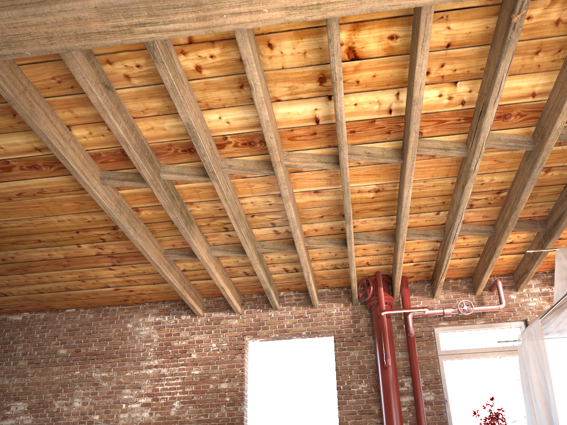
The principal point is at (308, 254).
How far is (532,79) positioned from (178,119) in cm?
288

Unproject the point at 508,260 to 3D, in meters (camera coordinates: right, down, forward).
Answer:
(2.75, 0.09, 6.71)

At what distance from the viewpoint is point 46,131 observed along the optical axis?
384 cm

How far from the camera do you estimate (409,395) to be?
6561 mm

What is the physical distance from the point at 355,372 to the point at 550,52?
4577 millimetres

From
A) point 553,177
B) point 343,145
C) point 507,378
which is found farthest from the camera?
point 507,378

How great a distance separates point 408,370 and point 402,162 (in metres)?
3.31

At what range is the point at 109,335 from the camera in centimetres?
743

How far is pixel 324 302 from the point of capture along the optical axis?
725 cm

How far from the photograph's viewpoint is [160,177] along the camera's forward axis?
459 cm

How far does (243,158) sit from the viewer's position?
4587 millimetres

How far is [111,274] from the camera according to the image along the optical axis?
6.66m

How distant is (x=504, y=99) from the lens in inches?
159

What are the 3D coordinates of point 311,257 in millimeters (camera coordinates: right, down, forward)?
(48, 30, 6402)

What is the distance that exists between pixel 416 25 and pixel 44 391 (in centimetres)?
700

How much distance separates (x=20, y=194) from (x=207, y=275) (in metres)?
2.54

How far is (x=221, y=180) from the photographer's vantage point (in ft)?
14.7

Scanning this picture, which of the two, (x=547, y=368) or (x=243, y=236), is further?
(x=243, y=236)

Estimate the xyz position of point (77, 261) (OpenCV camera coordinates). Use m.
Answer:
(-2.96, 0.09, 6.29)

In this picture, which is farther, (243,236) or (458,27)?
(243,236)

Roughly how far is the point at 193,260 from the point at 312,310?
6.32 ft

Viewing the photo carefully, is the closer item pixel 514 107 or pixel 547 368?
pixel 514 107

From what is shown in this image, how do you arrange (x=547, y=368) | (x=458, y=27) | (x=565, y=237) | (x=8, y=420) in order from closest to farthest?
(x=458, y=27), (x=547, y=368), (x=565, y=237), (x=8, y=420)
